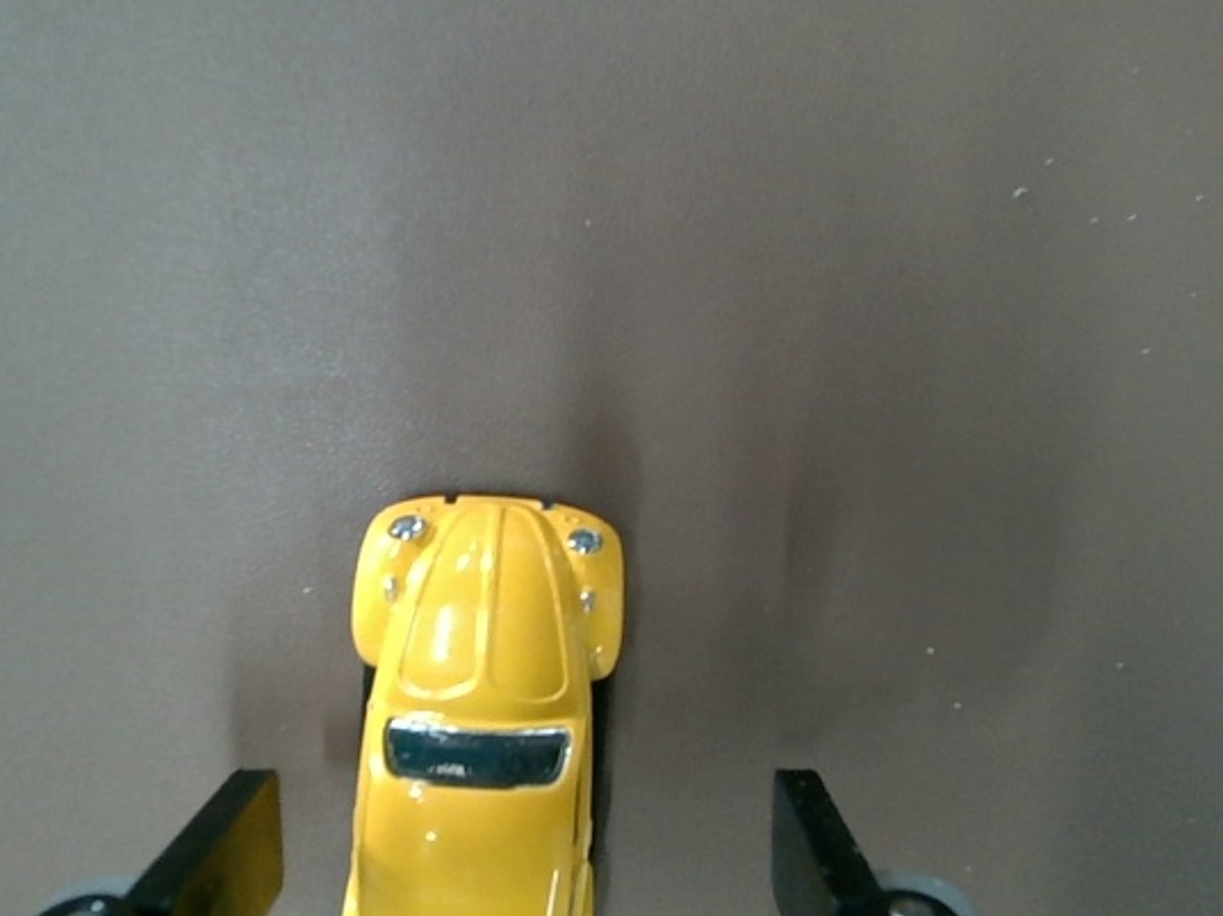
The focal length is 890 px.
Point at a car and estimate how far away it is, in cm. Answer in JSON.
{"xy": [488, 595], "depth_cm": 14.7}
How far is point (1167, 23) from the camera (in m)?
0.166
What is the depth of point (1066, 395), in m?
0.172
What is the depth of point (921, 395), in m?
0.171
